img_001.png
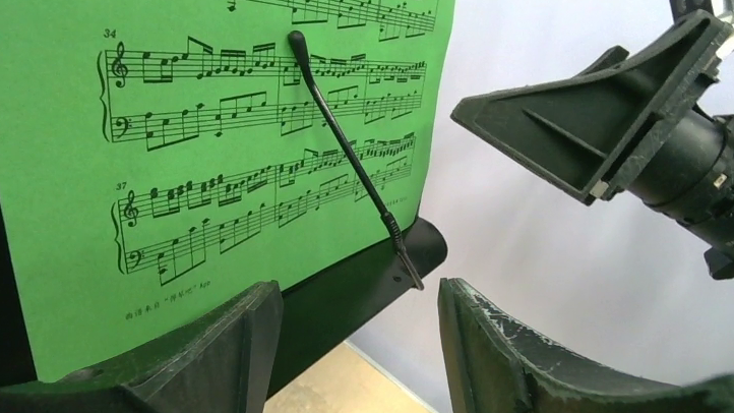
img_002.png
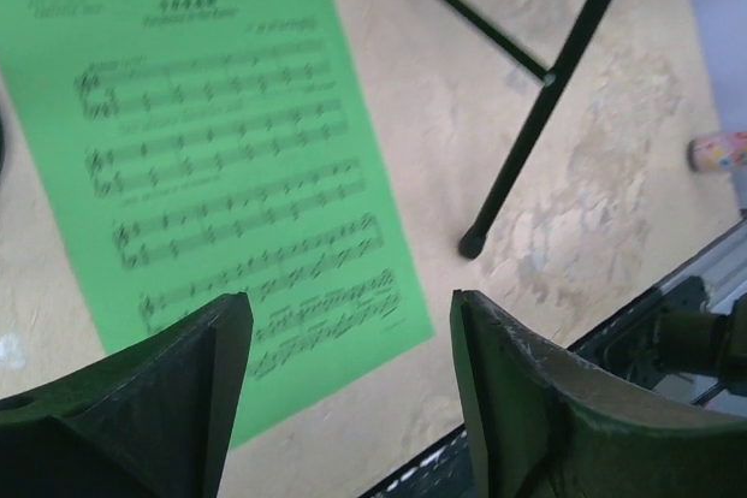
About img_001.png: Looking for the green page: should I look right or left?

left

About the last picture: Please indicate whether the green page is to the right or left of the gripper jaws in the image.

left

